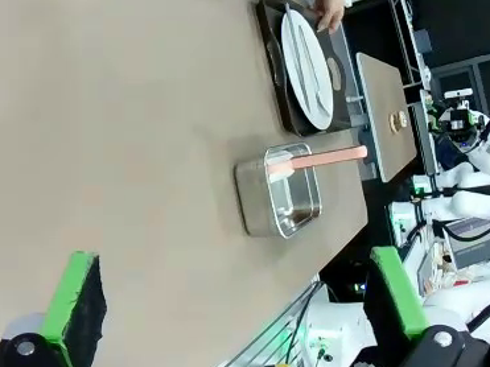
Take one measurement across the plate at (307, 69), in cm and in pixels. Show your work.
Physical size ≈ 25.6 cm
Opposite edges: (291, 9), (324, 130)
Apparent size = √((324 − 291)² + (130 − 9)²) = 125 px
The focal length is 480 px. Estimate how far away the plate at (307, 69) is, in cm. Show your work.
Depth = focal length × physical size / apparent size = 480 × 25.6 / 125 = 98.3 cm
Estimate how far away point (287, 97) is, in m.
0.843
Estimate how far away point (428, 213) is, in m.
2.172
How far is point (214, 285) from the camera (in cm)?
56.0
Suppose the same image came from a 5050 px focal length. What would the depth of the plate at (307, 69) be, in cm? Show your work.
Depth = focal length × physical size / apparent size = 5050 × 25.6 / 125 = 1034.2 cm
